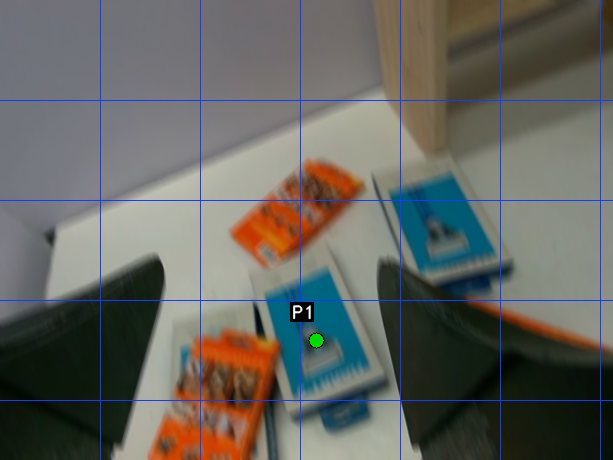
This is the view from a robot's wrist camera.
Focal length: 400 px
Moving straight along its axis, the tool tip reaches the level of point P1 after 10 cm.
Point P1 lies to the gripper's right.
